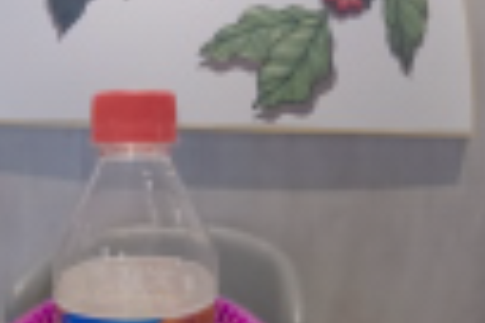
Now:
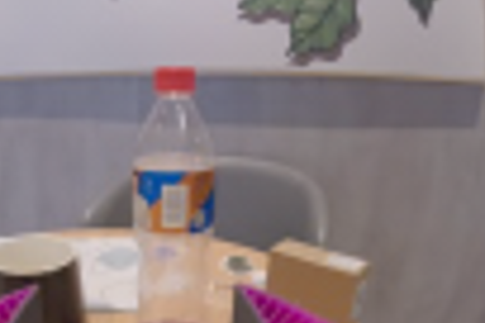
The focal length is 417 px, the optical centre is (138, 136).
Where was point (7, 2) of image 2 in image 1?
out of view
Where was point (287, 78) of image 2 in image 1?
[253, 135]
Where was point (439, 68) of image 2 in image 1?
[421, 122]
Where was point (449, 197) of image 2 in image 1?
[427, 258]
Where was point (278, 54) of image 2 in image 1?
[243, 108]
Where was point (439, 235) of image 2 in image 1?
[416, 298]
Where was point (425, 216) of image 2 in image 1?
[401, 280]
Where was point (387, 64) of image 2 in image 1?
[364, 118]
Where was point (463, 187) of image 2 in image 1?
[442, 247]
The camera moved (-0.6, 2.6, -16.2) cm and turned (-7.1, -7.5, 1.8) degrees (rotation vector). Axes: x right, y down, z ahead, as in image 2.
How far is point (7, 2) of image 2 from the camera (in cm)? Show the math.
Match in image 1: out of view, so can't triangulate
Depth by eye ≈ 148.4 cm
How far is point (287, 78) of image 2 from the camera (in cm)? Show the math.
Match in image 1: (253, 135)
Lens distortion: too large to triangulate
Depth by eye ≈ 121.9 cm
